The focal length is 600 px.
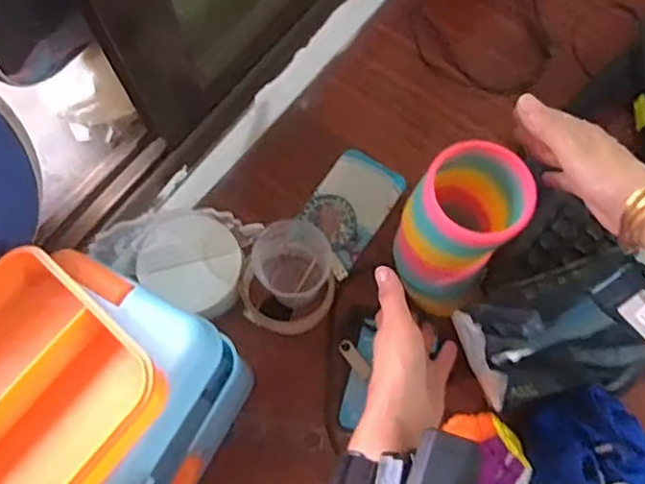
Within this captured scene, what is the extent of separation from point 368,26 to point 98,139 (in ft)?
1.071

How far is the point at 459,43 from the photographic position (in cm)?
67.0

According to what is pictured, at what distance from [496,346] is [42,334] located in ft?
1.083

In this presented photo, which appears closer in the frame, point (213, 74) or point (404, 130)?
point (213, 74)

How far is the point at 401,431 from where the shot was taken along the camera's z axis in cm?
37.3

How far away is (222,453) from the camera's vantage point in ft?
1.742

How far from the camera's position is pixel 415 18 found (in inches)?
26.76

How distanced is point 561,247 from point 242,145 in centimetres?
31.8

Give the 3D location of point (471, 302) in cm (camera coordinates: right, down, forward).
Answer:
(13.1, 5.3, 52.7)

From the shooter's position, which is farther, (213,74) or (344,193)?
(344,193)

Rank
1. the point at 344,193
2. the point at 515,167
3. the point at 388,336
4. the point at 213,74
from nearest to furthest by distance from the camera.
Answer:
the point at 388,336
the point at 515,167
the point at 213,74
the point at 344,193

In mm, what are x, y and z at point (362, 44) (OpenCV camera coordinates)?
(46, -225, 688)

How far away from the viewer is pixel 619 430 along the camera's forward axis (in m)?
0.479

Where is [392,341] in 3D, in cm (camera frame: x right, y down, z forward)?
(4.7, 6.7, 40.8)

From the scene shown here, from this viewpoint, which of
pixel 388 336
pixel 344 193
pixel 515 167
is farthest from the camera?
pixel 344 193

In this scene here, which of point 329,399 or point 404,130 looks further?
point 404,130

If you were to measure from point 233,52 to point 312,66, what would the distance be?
0.182 meters

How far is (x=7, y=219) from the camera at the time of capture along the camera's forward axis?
43.4 centimetres

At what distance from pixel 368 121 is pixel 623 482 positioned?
1.380ft

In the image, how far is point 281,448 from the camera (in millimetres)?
534

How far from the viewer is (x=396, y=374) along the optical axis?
38.9 cm

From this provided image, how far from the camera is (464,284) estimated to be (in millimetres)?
534

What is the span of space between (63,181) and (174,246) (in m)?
0.126
